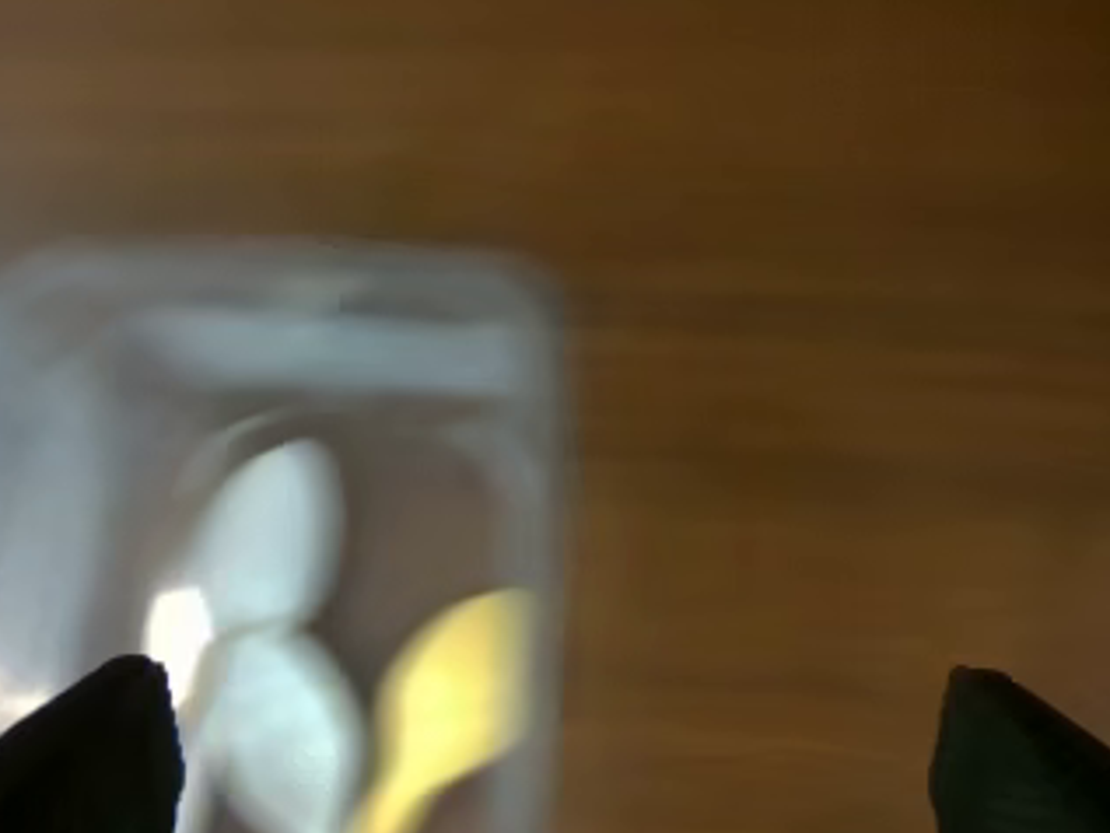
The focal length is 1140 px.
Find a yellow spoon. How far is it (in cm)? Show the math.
Pixel: (449, 701)
Edges: (385, 683), (478, 767)
Size in pixels = sqrt((478 - 385)^2 + (767 - 683)^2) = 125 px
Physical size ≈ 3.4 cm
Depth = focal length * physical size / size in pixels = 1140 * 3.4 / 125 = 31.0 cm
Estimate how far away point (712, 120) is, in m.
0.359
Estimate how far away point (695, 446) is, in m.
0.327
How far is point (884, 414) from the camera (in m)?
0.325
